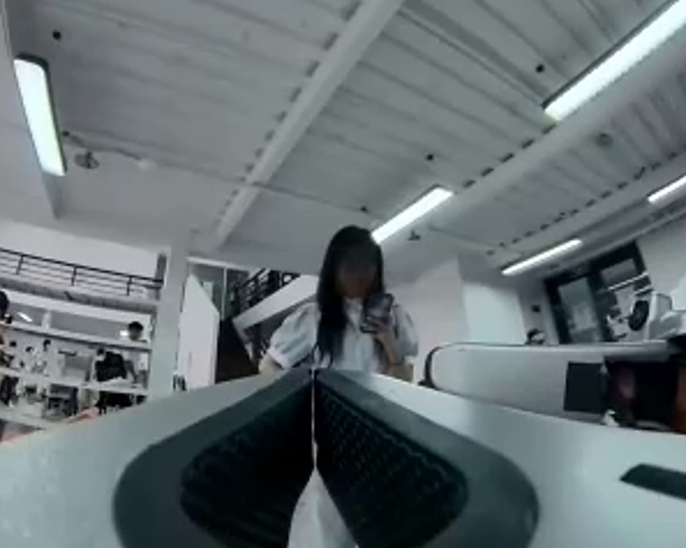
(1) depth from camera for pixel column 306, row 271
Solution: Estimated at 5.034m.
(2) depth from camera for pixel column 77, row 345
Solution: Estimated at 3.067m.
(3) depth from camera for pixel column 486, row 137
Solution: Estimated at 2.831m.
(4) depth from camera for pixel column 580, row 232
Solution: Estimated at 4.551m.
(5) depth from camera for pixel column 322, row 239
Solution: Estimated at 4.628m.
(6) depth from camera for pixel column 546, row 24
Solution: Estimated at 1.731m.
